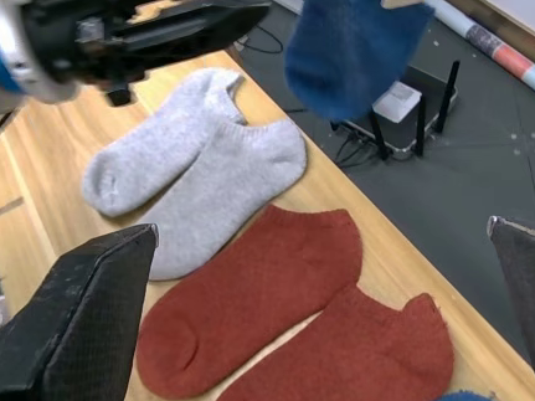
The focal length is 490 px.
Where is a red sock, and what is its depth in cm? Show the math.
Pixel: (292, 260)
Opposite edges: (138, 372), (351, 216)
Apparent size = √((351 - 138)² + (372 - 216)²) = 264 px
Physical size ≈ 20.1 cm
Distance = focal length × physical size / apparent size = 490 × 20.1 / 264 = 37.3 cm
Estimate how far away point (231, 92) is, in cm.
47.7
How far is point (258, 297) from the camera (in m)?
0.38
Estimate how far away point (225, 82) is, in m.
0.48
